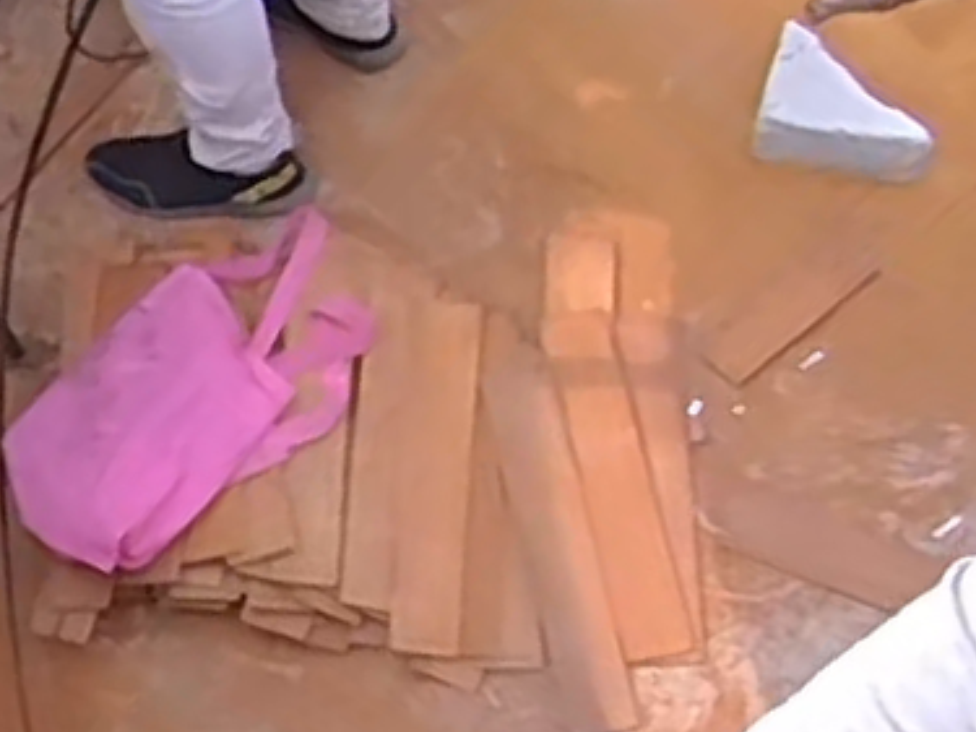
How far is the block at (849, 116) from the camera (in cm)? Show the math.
Edge pixels: (760, 97), (934, 143)
Actual span: about 21.5 cm
Apparent span = sqrt((934 - 760)^2 + (143 - 97)^2) = 180 px
Focal length: about 1500 px
Depth = focal length * actual span / apparent span = 1500 * 21.5 / 180 = 179.2 cm
